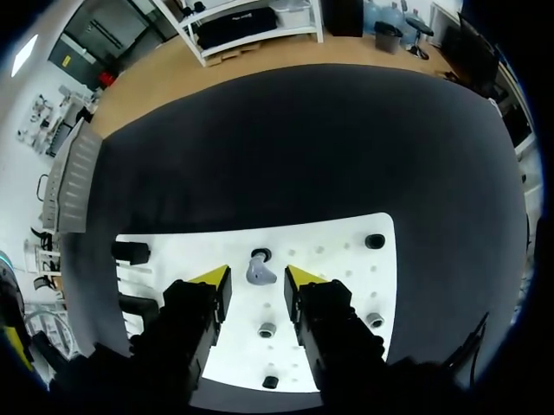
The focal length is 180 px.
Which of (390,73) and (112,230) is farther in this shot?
(112,230)

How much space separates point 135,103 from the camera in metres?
1.639

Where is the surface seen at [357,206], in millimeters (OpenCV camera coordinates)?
(70, 3, 126)

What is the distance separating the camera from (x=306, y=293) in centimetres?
7.9

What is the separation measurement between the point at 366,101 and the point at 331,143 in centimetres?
6.8

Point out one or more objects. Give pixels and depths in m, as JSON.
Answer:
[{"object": "earbud", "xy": [260, 274], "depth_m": 0.097}]

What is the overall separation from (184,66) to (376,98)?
2.248 meters

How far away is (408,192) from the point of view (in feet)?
0.381

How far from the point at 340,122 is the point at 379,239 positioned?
105 millimetres

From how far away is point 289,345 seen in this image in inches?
4.30

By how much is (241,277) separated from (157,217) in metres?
0.113

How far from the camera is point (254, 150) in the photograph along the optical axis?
158 millimetres

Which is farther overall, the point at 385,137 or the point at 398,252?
the point at 385,137

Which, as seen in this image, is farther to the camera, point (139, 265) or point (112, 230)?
point (112, 230)

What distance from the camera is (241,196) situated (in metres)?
0.152

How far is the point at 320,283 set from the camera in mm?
85

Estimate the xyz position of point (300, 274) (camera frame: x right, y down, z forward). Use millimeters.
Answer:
(20, 40, 95)

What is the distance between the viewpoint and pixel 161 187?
18.0cm
